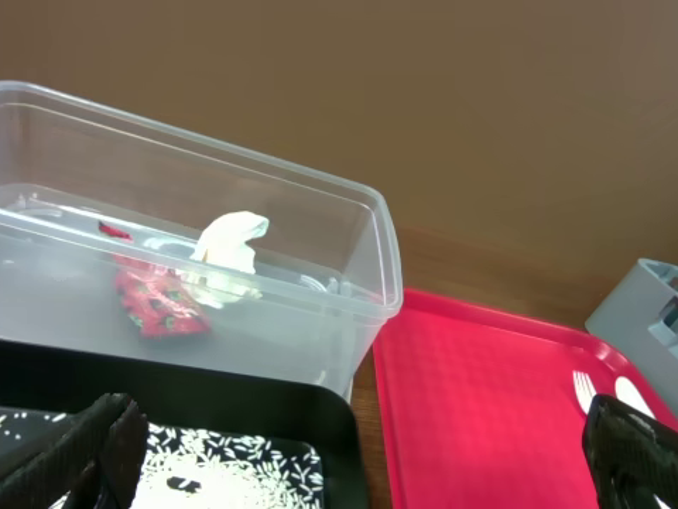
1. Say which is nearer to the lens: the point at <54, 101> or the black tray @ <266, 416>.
black tray @ <266, 416>
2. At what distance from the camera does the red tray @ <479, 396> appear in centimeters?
37.4
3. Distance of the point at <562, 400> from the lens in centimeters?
40.1
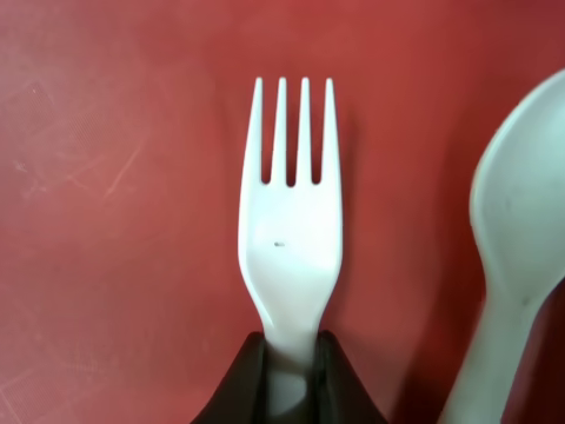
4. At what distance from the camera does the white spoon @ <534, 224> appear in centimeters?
8.9
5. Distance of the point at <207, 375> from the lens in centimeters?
9.9
